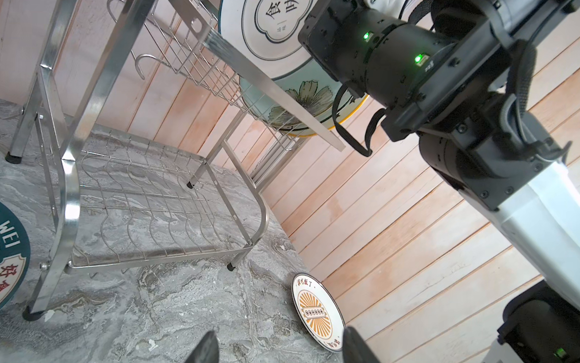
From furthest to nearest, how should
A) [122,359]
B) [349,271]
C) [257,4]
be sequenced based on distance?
1. [349,271]
2. [257,4]
3. [122,359]

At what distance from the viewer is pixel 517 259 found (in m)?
0.583

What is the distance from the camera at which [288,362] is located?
0.437 m

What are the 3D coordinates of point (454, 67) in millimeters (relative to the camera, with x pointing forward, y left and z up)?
(153, -97, 62)

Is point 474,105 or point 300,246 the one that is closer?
point 474,105

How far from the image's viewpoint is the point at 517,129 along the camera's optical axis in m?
0.159

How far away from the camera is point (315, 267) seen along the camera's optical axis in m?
0.794

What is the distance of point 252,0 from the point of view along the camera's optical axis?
32.1 cm

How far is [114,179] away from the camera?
441 millimetres

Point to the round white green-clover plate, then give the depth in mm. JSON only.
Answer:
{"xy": [270, 15], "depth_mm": 331}

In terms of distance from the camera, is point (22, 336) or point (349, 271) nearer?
point (22, 336)

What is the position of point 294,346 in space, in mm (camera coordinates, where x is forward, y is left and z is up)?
(476, -9, -315)

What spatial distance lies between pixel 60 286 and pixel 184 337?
0.546ft

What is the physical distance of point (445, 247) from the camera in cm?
64.9

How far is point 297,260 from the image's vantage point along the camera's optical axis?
28.61 inches

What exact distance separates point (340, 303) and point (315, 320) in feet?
0.614

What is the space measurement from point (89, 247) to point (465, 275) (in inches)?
31.31
